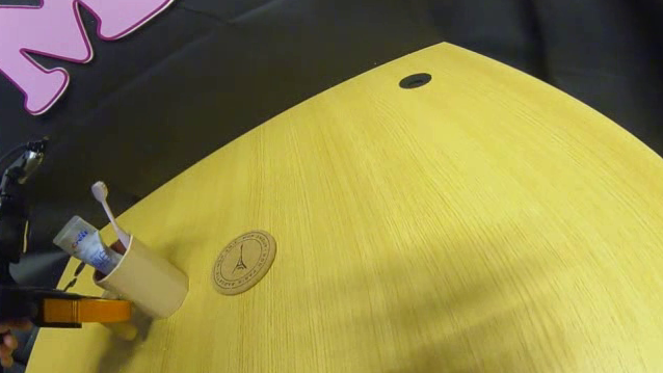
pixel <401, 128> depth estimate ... 16 in.
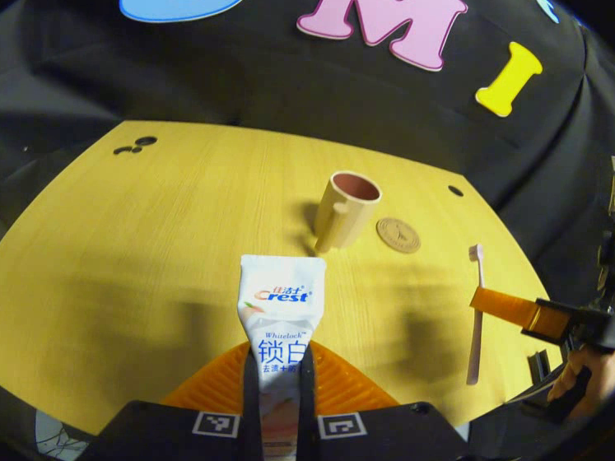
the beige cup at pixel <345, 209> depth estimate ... 13 in.
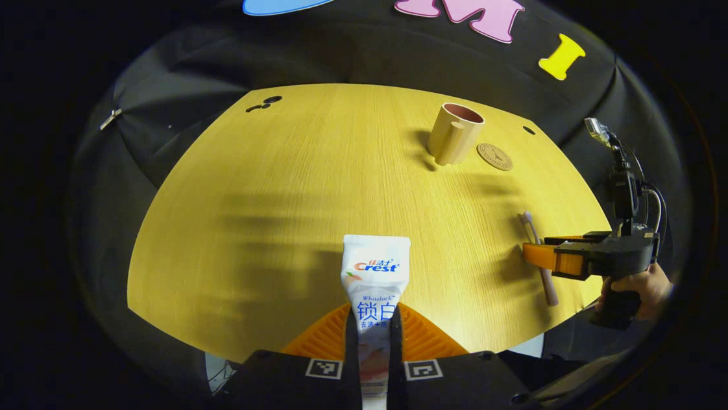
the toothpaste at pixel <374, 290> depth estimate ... 5 in.
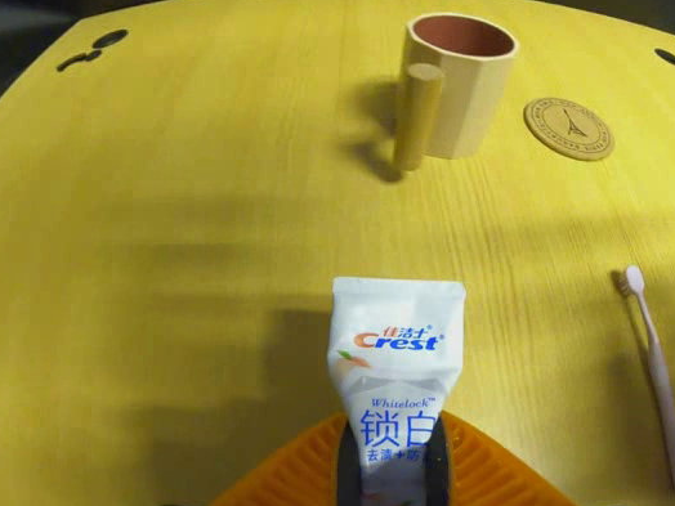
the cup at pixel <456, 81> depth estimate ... 10 in.
